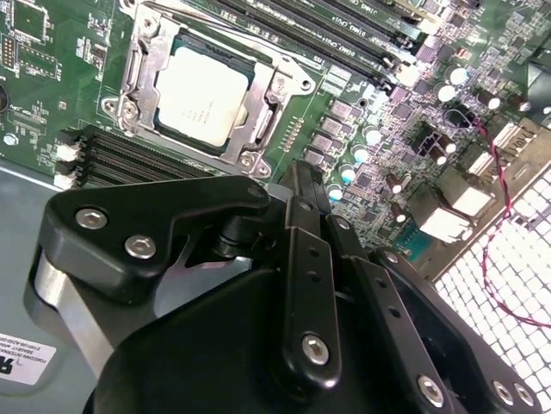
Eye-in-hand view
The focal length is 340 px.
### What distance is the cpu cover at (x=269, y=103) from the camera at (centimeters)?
That's 18.2 cm.

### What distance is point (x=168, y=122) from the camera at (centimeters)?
That's 18.5 cm.

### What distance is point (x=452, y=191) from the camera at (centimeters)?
That's 18.6 cm.

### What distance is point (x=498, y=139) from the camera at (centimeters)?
That's 17.4 cm.

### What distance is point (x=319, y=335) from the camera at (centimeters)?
That's 6.6 cm.

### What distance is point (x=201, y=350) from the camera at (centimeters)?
That's 6.2 cm.

